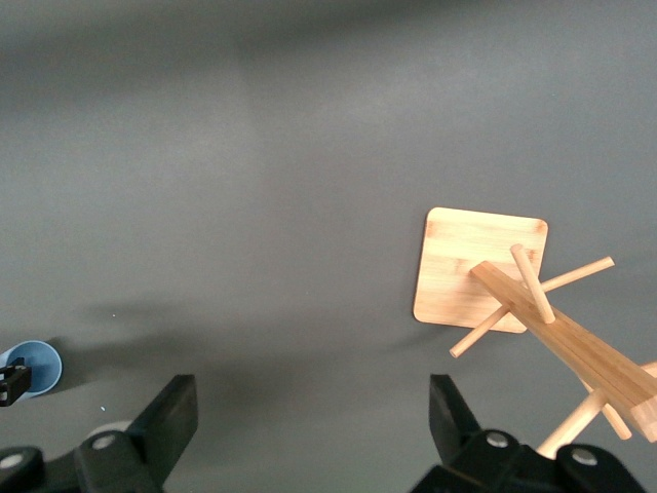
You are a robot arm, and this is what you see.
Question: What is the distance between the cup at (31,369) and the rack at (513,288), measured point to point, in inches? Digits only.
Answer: 26

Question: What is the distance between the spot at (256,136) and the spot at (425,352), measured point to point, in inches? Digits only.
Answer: 15

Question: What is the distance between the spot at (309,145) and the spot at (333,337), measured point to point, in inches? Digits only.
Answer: 11

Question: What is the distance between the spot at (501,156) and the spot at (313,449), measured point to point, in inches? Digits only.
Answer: 20

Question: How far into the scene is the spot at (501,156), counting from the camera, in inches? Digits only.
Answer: 21

